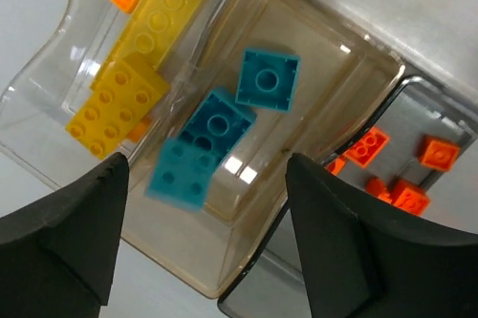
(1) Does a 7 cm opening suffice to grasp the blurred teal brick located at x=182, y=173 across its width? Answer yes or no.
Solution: yes
